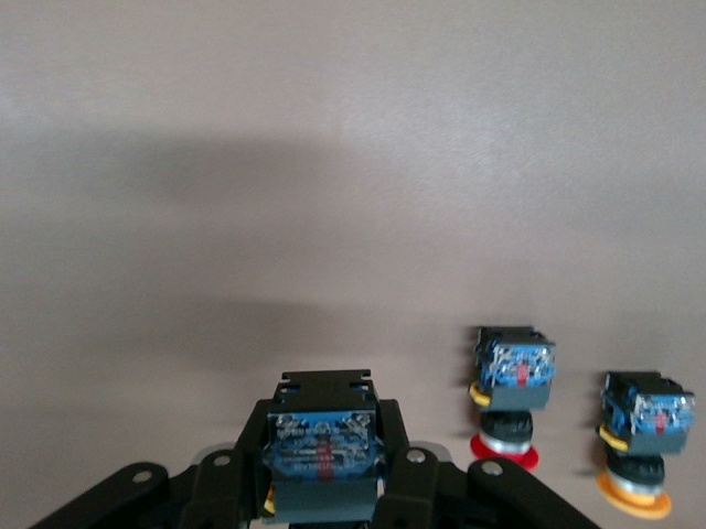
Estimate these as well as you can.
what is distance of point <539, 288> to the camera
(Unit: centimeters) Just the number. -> 24.2
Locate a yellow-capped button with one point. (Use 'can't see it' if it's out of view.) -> <645, 441>
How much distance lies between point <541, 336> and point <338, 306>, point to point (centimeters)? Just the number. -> 11.5
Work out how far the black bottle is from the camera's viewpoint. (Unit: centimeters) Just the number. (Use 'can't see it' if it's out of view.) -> can't see it
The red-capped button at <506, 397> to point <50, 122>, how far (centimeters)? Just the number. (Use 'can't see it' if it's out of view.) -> 27.4
